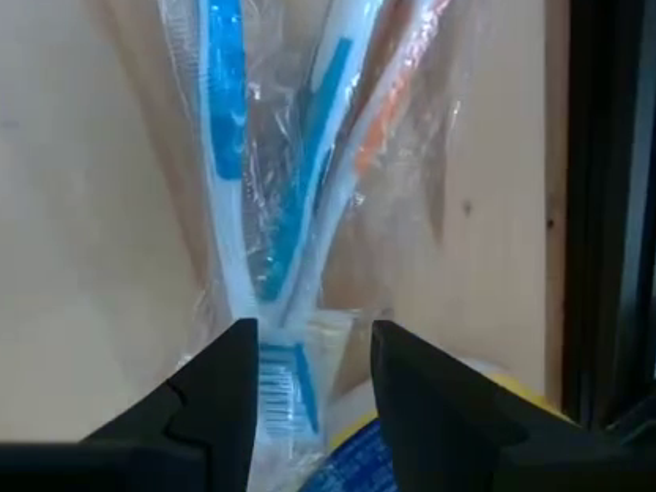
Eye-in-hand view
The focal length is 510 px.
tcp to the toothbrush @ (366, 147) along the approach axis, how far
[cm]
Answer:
3.0 centimetres
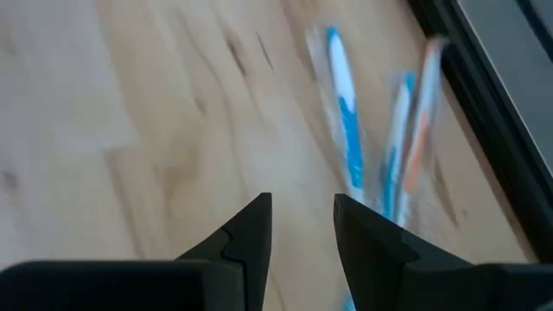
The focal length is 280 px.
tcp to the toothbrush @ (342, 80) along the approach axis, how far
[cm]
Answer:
11.0 centimetres
